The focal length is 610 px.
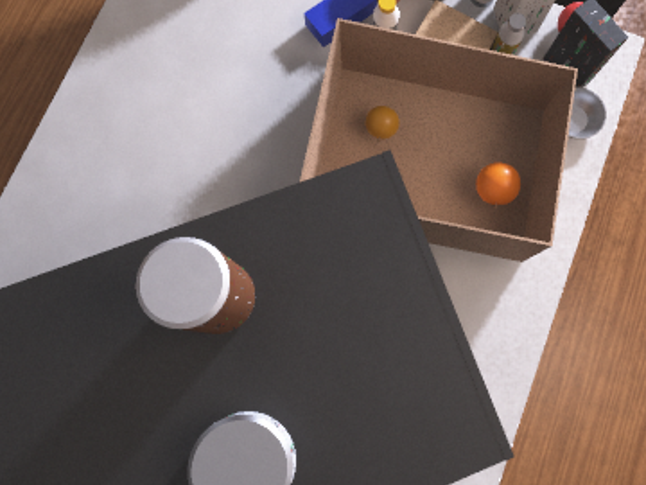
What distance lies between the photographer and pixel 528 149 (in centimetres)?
109.8

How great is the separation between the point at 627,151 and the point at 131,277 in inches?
64.91

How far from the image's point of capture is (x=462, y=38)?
1.115 m

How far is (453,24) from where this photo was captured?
1.121m

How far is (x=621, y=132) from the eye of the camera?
1.771 meters

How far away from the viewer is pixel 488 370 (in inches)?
40.72

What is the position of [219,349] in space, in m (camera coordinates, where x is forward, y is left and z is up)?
(0.556, 0.090, -0.095)

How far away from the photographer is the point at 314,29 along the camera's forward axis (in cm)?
113.0

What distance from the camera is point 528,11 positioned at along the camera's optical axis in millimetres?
1054

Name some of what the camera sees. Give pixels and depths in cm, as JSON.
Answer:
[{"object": "box", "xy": [585, 42], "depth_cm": 98.6}, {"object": "can", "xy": [194, 288], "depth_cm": 44.3}, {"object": "bowl", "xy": [585, 114], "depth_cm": 110.3}, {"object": "block", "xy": [343, 6], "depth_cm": 112.3}]

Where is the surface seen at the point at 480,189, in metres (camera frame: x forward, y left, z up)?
(1.026, -0.274, 0.092)

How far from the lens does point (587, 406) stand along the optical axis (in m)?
1.636
